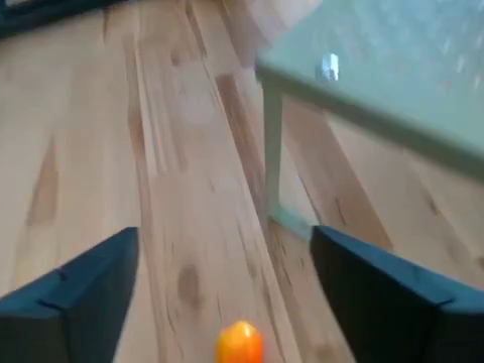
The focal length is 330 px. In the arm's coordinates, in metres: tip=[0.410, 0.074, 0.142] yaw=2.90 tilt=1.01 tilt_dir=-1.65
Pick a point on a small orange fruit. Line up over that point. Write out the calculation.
Small orange fruit: at (239, 341)
Going straight down, the gripper lands at: (270, 329)
Offset right in the picture ≈ -0.018 m
Offset up in the picture ≈ -0.011 m
Picture right, in the arm's axes = (cos(yaw), sin(yaw)) = (cos(2.90), sin(2.90)) = (-0.971, 0.239)
Picture up, in the arm's axes = (-sin(yaw), cos(yaw)) = (-0.239, -0.971)
Move = offset right × picture right + offset up × picture up = -0.018 × (-0.971, 0.239) + (-0.011) × (-0.239, -0.971) = (0.020, 0.006) m
Goal = tip + move = (0.410, 0.074) + (0.020, 0.006) = (0.430, 0.080) m
Length of the move = √(0.020² + 0.006²) = 0.021 m
Already lined up (within 0.02 m)? 0.021 ≥ 0.02, so no
